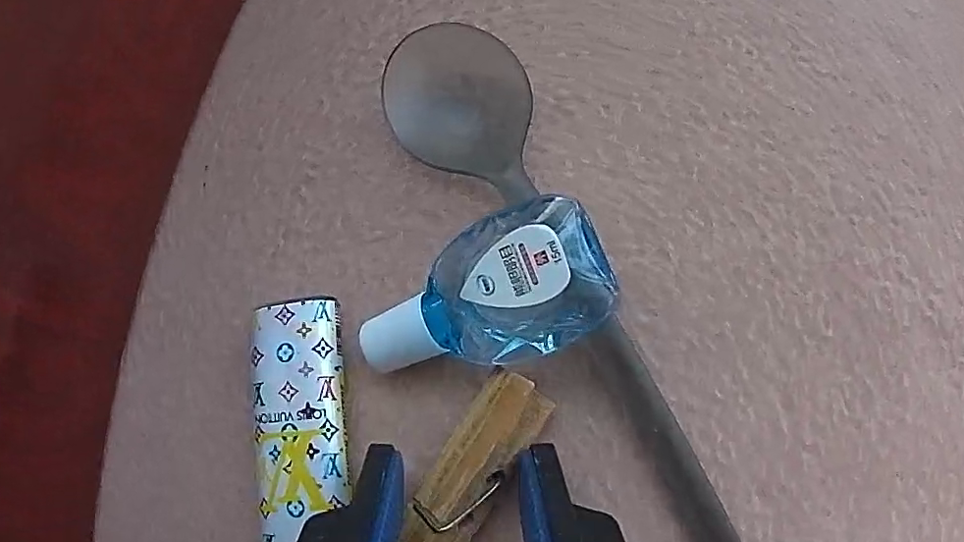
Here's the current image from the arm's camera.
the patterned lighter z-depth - 131 mm.
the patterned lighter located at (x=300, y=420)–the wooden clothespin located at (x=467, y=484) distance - 40 mm.
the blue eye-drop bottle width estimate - 27 mm.
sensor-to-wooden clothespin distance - 123 mm.
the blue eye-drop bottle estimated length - 56 mm.
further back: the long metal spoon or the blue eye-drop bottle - The long metal spoon.
